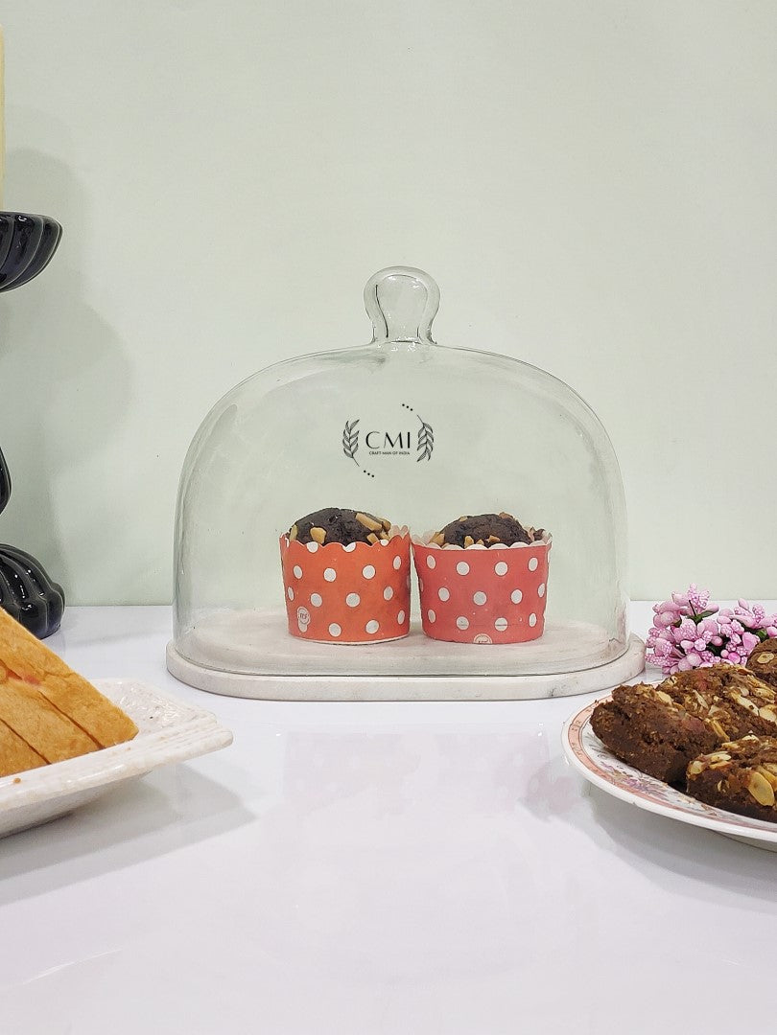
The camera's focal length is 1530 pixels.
distance from camera to the nut topped brownie at (651,732) (m)? Roughly is fine. Answer: 0.59 m
distance from camera to the glass cloche dome (m)? Roughly is fine. Answer: 0.78 m
distance from camera to the marble base (m)? Roughly is fine. Answer: 0.74 m
distance from camera to the glass dome knob handle (m)? Roughly is fine. Answer: 0.81 m
distance from camera to the red polka dot cupcake wrapper at (482,592) (m)? Roughly is fine. Answer: 0.77 m
distance from camera to pixel (617,879) (m)? Roughly is fine. Answer: 0.56 m
Tell me the distance from the viewpoint to pixel (213,564). Answer in m. Roughly is fine. Answer: 0.80 m
